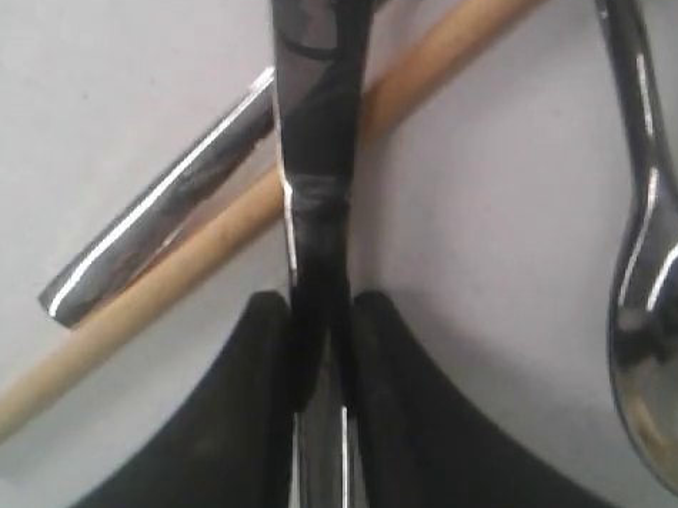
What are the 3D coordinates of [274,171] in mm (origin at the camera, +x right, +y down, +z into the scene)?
(-10, -13, 112)

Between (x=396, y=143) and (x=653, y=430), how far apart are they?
5.8 centimetres

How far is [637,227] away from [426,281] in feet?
0.108

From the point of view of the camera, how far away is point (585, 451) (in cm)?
12.6

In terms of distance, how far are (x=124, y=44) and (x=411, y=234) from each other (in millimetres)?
56

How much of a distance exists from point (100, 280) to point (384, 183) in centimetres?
5.1

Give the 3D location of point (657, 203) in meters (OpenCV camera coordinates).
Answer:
(0.047, -0.008, 0.106)

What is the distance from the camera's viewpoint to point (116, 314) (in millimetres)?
123

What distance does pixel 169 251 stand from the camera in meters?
0.119

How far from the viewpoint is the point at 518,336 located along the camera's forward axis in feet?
0.394

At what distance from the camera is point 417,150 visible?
0.365 feet

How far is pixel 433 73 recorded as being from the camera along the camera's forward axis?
10.6cm

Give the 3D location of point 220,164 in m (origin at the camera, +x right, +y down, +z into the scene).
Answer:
(-0.019, -0.014, 0.111)

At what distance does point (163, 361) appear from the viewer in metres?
0.128

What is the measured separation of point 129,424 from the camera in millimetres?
133

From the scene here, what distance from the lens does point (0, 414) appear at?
13.3 centimetres

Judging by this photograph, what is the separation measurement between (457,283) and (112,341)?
0.201 ft
